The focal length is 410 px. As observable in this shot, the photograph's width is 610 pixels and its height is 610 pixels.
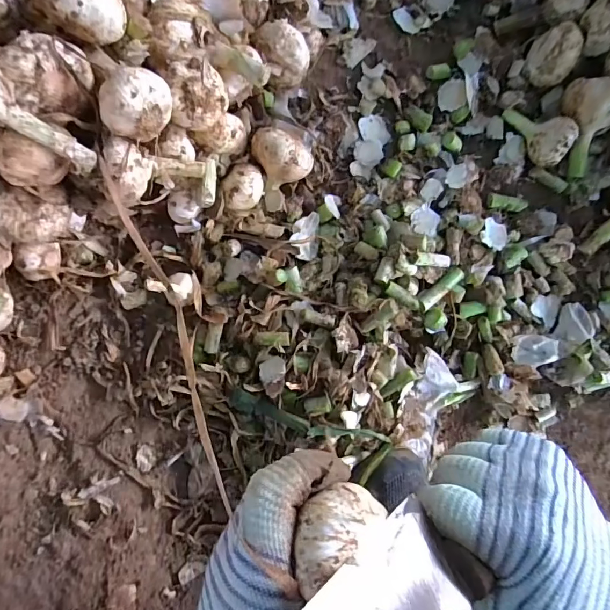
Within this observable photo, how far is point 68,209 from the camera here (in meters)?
0.343

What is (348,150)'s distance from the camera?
0.450 m

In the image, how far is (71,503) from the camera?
414 mm

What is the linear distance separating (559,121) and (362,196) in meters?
0.217

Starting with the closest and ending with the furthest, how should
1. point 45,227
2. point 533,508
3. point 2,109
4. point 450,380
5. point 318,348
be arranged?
point 533,508
point 2,109
point 45,227
point 318,348
point 450,380

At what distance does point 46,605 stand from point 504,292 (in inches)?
23.10

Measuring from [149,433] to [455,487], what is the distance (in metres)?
0.330

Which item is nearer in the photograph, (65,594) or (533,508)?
(533,508)

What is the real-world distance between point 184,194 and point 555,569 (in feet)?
1.224

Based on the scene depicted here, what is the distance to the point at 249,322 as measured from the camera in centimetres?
41.0

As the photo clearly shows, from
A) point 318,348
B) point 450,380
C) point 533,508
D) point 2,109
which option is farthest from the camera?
point 450,380

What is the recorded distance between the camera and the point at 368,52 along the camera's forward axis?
44.8 cm

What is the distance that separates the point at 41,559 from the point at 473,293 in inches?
20.93

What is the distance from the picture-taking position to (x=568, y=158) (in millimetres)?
456

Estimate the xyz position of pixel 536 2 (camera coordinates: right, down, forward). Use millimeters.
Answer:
(251, -328, 443)

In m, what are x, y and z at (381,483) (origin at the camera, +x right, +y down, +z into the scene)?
(0.074, 0.173, 0.396)

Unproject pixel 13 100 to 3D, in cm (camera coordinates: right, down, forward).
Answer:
(-19.2, -13.5, 27.0)

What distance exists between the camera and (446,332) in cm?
45.2

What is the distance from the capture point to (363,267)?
41.8 cm

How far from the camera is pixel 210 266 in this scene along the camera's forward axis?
0.417 m

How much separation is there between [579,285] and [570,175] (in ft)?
0.411

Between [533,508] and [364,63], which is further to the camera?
[364,63]

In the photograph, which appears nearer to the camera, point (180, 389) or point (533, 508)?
point (533, 508)
